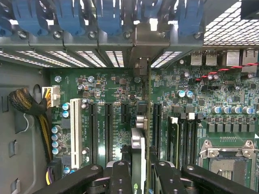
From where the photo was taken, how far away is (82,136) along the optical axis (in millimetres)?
205

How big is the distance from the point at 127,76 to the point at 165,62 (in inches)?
2.41

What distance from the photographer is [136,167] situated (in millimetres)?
131

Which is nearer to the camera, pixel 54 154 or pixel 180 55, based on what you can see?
pixel 180 55

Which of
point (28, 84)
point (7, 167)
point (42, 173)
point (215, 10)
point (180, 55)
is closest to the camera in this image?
point (215, 10)

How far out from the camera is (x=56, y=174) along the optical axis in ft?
0.625

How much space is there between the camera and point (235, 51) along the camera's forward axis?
0.173 meters

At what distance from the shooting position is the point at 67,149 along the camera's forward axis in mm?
206

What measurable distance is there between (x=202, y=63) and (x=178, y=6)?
127 millimetres

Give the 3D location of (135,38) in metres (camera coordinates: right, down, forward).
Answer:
(0.004, -0.035, 0.093)

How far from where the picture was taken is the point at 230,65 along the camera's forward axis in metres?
0.175

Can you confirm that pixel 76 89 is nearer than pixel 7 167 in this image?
No

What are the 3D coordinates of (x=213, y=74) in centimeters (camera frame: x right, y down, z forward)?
(10.3, -2.9, 19.3)

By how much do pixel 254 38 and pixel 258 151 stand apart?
0.152m

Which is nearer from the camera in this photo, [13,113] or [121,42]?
[121,42]

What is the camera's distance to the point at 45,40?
92 mm

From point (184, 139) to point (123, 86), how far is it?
0.104 meters

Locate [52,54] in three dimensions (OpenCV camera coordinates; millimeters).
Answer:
(-56, -33, 116)

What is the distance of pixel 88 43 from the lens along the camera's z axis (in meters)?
0.094

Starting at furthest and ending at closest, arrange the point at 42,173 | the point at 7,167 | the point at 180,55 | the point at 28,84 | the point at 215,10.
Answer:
the point at 42,173 > the point at 28,84 > the point at 7,167 > the point at 180,55 > the point at 215,10

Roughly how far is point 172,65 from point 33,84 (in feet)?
0.544

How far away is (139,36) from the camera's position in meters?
0.093

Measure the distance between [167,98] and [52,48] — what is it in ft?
0.480
